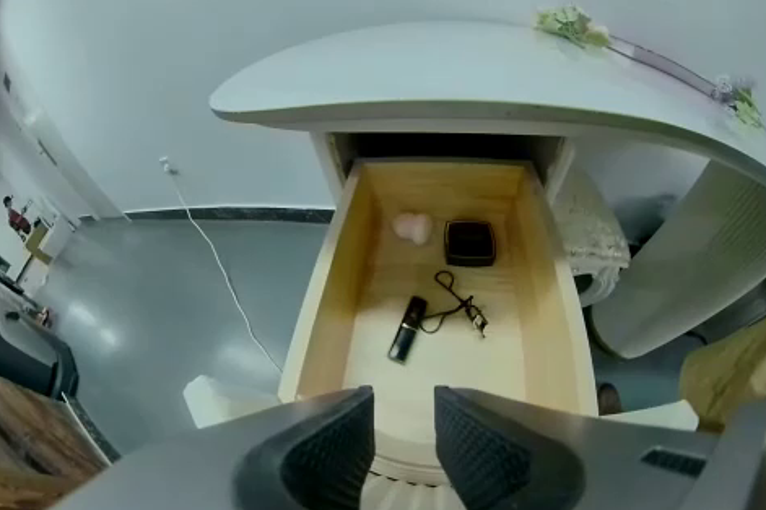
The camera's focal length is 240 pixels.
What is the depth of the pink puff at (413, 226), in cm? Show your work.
Real size: about 5.4 cm
Endpoints: (393, 219), (430, 233)
Size in the image = sqrt((430 - 393)^2 + (233 - 219)^2) = 40 px
Distance = focal length * real size / size in the image = 240 * 5.4 / 40 = 32.4 cm
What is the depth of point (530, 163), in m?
0.264
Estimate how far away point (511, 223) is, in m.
0.307
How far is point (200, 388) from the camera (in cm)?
9.3
